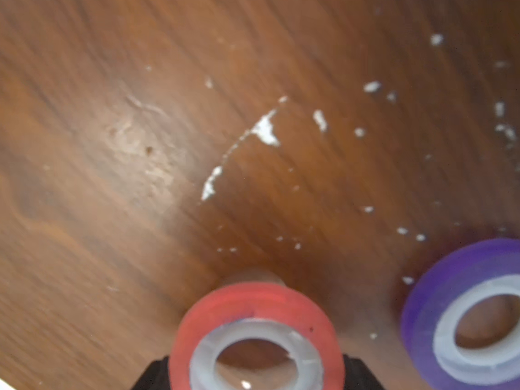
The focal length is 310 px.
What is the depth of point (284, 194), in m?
0.092
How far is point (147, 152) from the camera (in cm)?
8.8
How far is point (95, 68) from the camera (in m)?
0.081
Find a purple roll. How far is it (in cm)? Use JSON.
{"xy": [501, 265], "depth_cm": 9.1}
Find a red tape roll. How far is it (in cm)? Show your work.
Location: (249, 300)
Edge pixels: (169, 362), (343, 362)
Apparent span = 343 - 169 = 174 px
True span ~ 4.8 cm
Depth = focal length * true span / apparent span = 310 * 4.8 / 174 = 8.6 cm
